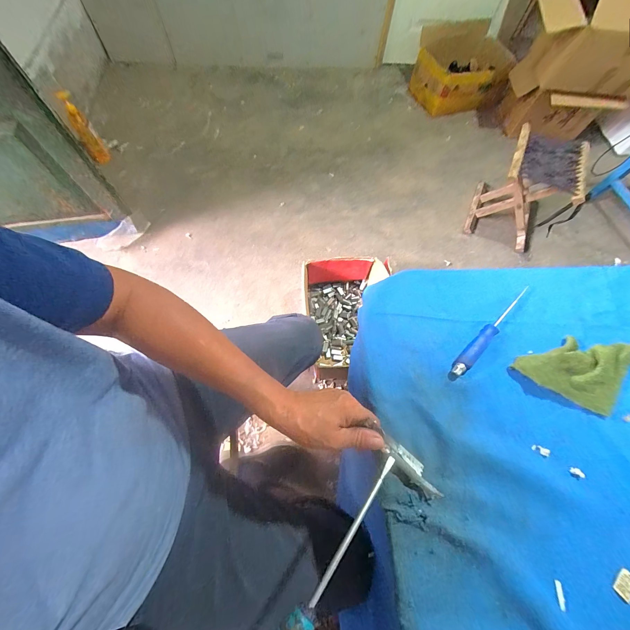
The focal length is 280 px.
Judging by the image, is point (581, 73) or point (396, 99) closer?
point (581, 73)

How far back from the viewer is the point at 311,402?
32.0 cm

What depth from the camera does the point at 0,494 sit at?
0.200 meters

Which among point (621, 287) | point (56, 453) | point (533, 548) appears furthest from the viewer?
point (621, 287)

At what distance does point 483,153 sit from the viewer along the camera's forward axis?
5.325 ft

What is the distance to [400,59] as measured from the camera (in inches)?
73.96

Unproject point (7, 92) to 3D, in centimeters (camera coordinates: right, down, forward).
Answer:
(-73.8, -53.5, 66.4)

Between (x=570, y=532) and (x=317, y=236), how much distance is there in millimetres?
1132

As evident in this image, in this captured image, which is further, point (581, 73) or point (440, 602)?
point (581, 73)

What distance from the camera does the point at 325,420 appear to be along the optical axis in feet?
1.005

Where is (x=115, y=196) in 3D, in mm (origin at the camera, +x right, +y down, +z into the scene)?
(-700, -417, 973)

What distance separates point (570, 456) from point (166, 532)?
0.501 m

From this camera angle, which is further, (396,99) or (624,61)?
(396,99)

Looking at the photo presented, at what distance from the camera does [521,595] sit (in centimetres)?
27.9

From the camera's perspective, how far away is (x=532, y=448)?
0.336 meters

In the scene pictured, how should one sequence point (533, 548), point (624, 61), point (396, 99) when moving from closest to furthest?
point (533, 548)
point (624, 61)
point (396, 99)

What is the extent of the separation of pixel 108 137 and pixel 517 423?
1930 mm

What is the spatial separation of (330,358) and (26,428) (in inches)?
32.60

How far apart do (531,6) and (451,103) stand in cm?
62.9

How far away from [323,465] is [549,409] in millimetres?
671

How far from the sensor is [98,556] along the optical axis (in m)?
0.256

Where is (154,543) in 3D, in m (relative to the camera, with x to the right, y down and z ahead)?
(-0.189, 0.268, 0.325)

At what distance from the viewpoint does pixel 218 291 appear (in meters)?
1.108
